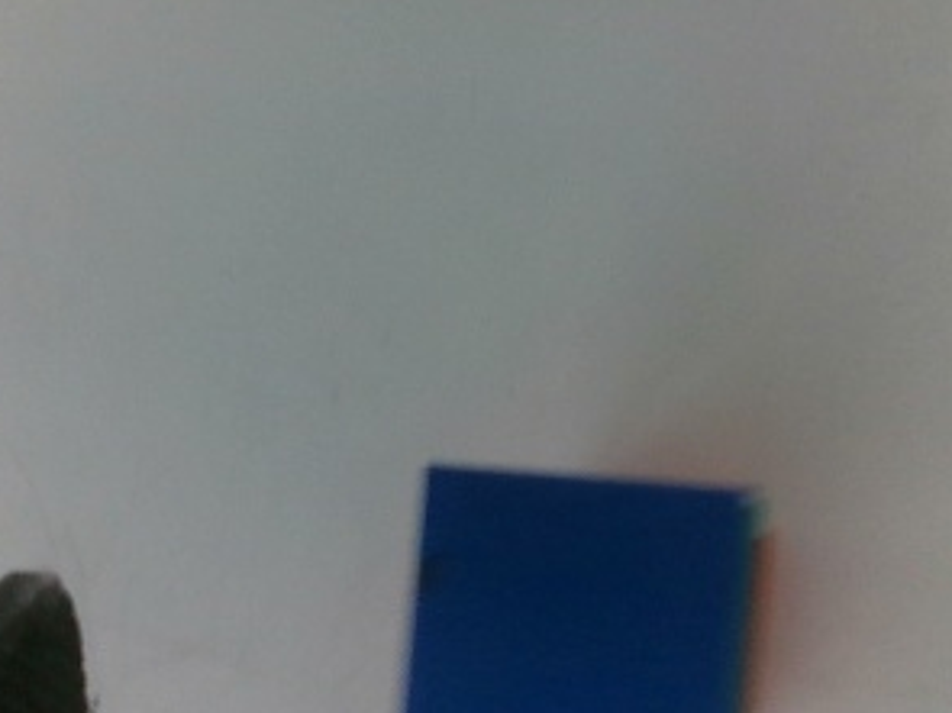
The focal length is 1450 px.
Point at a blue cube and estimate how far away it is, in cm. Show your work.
Pixel: (582, 595)
Endpoints: (414, 631), (741, 665)
Apparent span = √((741 - 414)² + (665 - 631)²) = 329 px
True span ≈ 4.8 cm
Distance from the camera = focal length · true span / apparent span = 1450 · 4.8 / 329 = 21.2 cm
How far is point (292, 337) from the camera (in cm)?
37.1
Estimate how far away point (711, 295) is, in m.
0.355
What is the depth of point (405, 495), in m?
0.359
